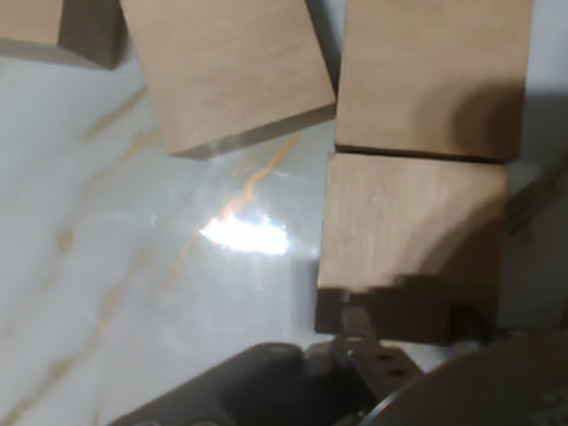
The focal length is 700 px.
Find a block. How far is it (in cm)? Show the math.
Pixel: (219, 22)
Endpoints: (148, 81), (312, 29)
Apparent span = √((312 - 148)² + (81 - 29)²) = 172 px
Actual span ≈ 5.8 cm
Depth = focal length · actual span / apparent span = 700 · 5.8 / 172 = 23.6 cm
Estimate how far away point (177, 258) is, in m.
0.294
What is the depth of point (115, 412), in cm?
29.3
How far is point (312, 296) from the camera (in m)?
0.289
